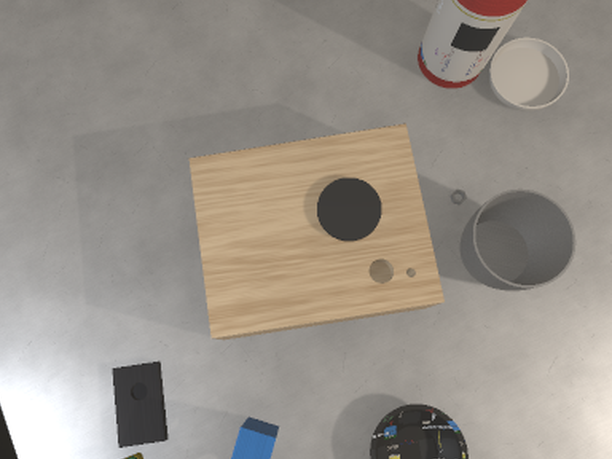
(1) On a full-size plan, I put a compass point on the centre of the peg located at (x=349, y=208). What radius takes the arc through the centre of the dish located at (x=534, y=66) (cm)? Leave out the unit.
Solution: 24.3
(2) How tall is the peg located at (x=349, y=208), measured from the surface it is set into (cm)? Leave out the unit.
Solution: 0.7
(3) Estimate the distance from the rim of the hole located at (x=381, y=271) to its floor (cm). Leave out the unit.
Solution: 1.5
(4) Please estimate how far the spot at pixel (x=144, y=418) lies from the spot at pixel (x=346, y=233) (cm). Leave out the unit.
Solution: 24.7
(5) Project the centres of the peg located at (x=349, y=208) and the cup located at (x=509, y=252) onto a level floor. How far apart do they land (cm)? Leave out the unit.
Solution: 14.6
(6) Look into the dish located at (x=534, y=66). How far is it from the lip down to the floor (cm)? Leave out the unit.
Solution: 1.1
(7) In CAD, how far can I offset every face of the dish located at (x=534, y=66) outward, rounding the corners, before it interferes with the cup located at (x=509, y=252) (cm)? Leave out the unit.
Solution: 10.7
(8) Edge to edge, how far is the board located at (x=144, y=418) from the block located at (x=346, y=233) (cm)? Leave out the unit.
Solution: 6.3
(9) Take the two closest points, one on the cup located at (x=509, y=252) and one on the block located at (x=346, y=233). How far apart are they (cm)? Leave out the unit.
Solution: 3.5
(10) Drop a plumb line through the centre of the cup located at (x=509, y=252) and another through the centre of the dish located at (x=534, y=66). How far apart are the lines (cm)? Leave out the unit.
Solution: 18.3
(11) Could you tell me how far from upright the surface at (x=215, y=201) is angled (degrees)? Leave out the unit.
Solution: 90
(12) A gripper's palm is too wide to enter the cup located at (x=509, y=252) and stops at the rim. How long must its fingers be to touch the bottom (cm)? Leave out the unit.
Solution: 7.0
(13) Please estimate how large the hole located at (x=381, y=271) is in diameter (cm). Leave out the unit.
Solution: 2.0
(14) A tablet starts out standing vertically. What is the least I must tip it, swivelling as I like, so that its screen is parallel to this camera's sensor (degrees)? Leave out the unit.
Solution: 78
